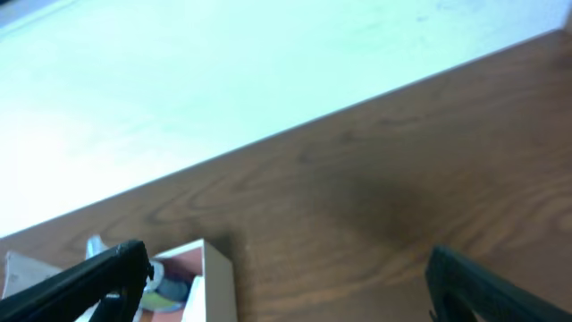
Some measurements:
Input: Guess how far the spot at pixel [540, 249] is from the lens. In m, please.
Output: About 0.347 m
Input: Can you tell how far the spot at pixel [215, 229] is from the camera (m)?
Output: About 0.519 m
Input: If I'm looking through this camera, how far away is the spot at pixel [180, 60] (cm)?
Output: About 46.5 cm
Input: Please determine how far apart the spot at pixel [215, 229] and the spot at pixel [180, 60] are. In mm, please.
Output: About 293 mm
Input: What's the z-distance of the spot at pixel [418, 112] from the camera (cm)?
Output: About 54.0 cm
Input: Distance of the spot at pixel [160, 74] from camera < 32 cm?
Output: No
